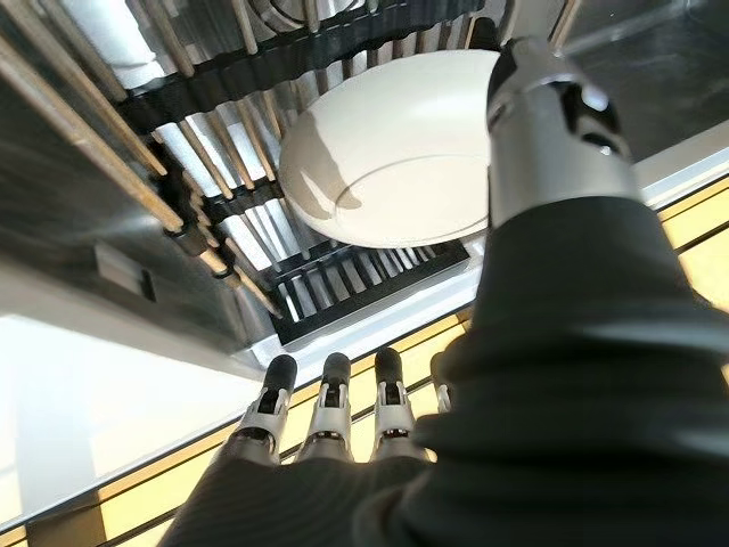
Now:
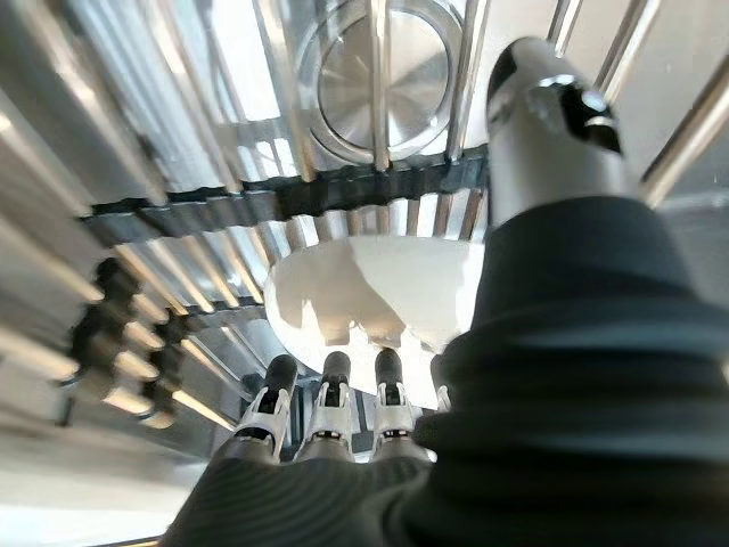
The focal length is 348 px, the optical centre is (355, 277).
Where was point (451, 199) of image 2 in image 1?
[426, 38]
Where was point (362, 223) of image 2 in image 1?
[357, 74]
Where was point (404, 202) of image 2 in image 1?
[390, 45]
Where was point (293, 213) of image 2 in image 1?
[303, 69]
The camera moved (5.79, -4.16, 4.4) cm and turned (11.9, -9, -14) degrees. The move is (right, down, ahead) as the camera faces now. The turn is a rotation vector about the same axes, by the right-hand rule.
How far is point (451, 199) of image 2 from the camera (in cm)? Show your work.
Match in image 1: (426, 38)
Lens distortion: small
With the camera's turn undone = (426, 38) rotated by (-11.9, 9, 14) degrees = (520, 151)
Parallax in x = 520 − 451 = 69 px
Pixels from centre = 520 − 355 = 165 px
Depth = (focal length × move right − pixels from centre × move ahead) / parallax = (348 × 5.79 − 165 × 4.4) / 69 = (2014.92 − 726) / 69 = 1288.92 / 69 = 18.7 cm
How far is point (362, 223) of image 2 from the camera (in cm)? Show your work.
Match in image 1: (357, 74)
Lens distortion: small
With the camera's turn undone = (357, 74) rotated by (-11.9, 9, 14) degrees = (447, 170)
Parallax in x = 447 − 362 = 85 px
Pixels from centre = 447 − 355 = 92 px
Depth = (focal length × move right − pixels from centre × move ahead) / parallax = (348 × 5.79 − 92 × 4.4) / 85 = (2014.92 − 404.8) / 85 = 1610.12 / 85 = 18.9 cm
